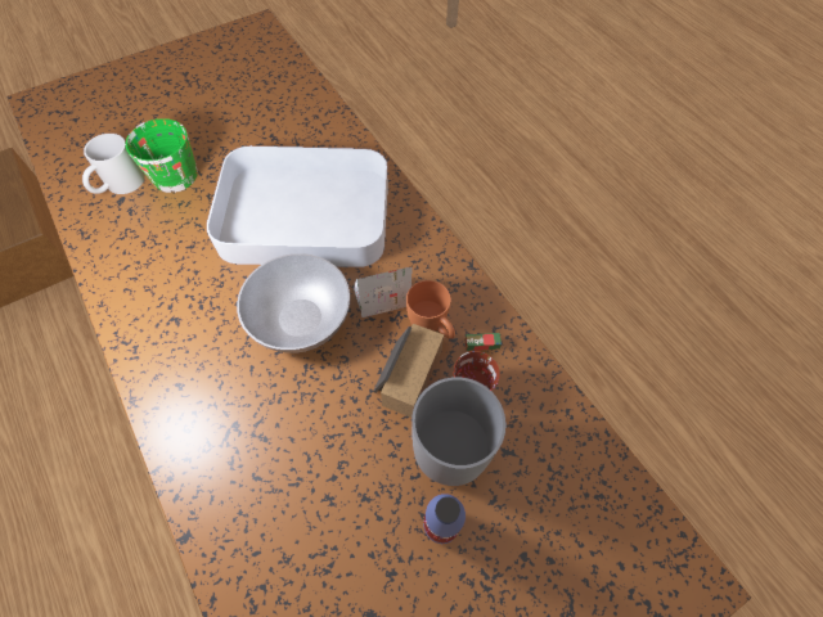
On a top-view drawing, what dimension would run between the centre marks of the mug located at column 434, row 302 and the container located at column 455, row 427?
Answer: 22.4 cm
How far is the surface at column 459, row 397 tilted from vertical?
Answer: 2°
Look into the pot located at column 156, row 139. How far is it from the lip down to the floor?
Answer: 9.2 cm
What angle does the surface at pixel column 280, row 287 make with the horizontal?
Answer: 43°
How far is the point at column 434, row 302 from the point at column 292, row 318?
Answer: 24.3 cm
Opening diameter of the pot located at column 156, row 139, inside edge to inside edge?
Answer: 10.5 cm
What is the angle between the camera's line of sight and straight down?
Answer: 30°
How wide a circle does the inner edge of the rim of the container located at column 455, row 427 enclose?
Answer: 11.5 cm
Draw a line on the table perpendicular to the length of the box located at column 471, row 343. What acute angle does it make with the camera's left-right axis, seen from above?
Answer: 86°
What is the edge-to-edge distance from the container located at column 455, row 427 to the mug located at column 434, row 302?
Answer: 10.7 cm
